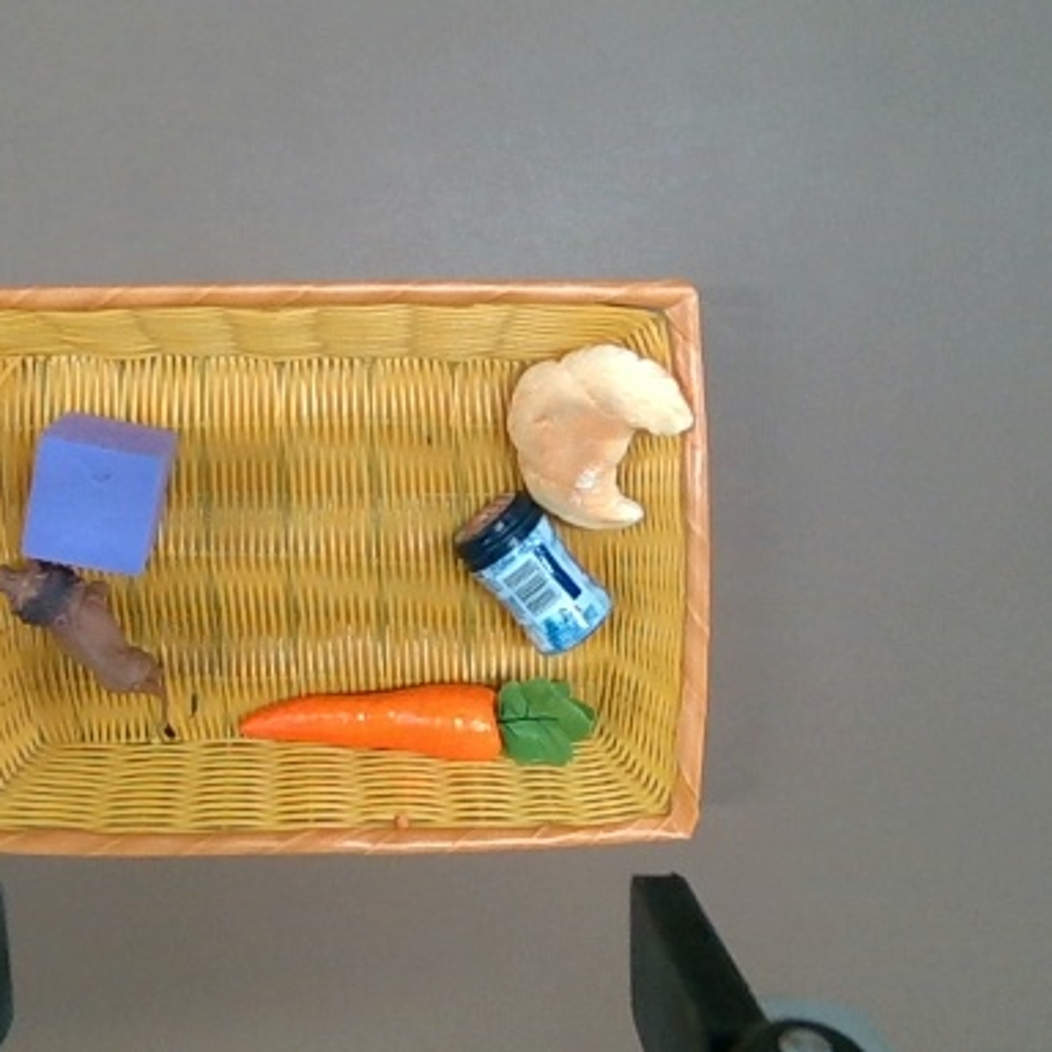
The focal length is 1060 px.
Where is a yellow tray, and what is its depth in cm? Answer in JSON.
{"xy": [335, 409], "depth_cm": 56.5}
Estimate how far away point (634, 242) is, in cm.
55.8
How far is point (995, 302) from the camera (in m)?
0.565
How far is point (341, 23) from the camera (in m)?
0.538
